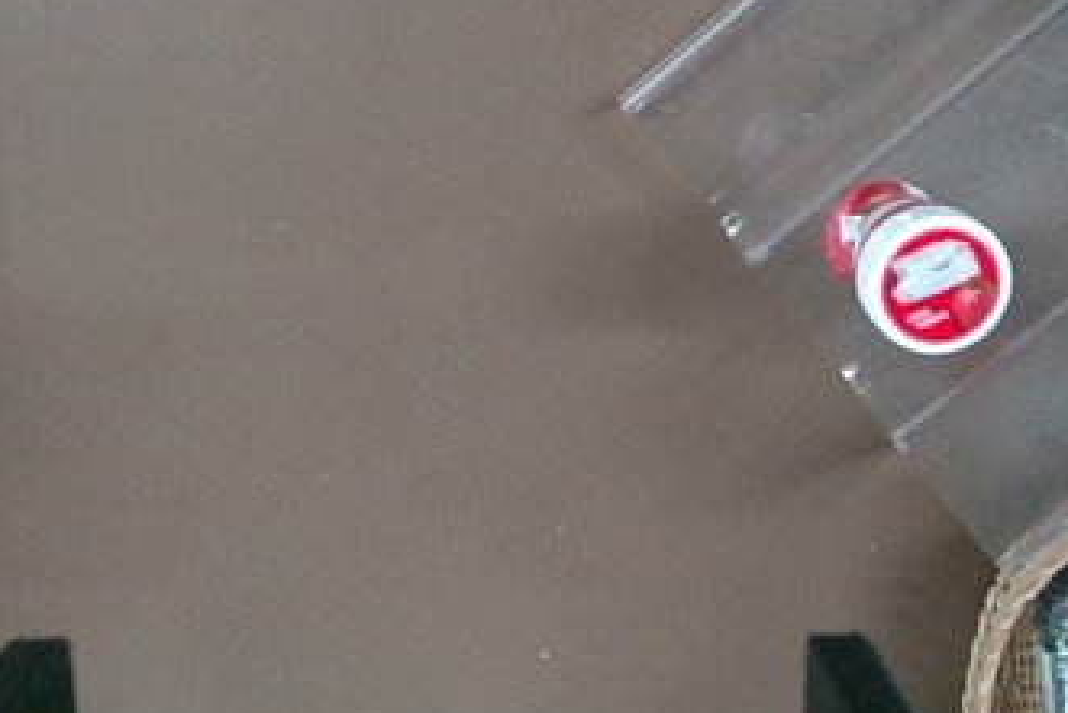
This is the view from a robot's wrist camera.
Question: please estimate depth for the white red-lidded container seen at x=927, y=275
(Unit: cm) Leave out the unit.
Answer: 42.2

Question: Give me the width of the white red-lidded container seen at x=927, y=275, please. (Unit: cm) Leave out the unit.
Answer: 4.8

